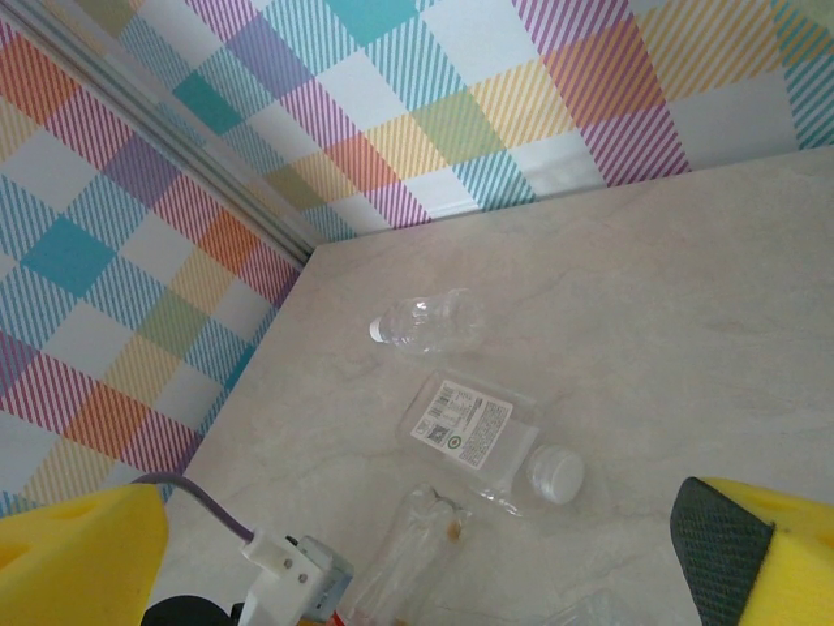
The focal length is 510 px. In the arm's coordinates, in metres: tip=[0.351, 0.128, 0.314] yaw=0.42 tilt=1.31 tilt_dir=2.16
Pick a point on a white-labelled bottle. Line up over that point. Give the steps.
White-labelled bottle: pixel (482, 431)
Spot straight below the gripper: below the picture
Error right in the picture ≈ -0.105 m
Error up in the picture ≈ 0.190 m
Picture right, in the arm's axes = (cos(yaw), sin(yaw)) = (cos(0.42), sin(0.42)) = (0.913, 0.408)
Picture up, in the arm's axes = (-sin(yaw), cos(yaw)) = (-0.408, 0.913)
Move = error right × picture right + error up × picture up = -0.105 × (0.913, 0.408) + 0.190 × (-0.408, 0.913) = (-0.173, 0.131) m
Target = tip + move = (0.351, 0.128) + (-0.173, 0.131) = (0.178, 0.259) m
Length of the move = √((-0.173)² + 0.131²) = 0.217 m
Lined up before the move (within 0.02 m)? 0.217 ≥ 0.02, so no
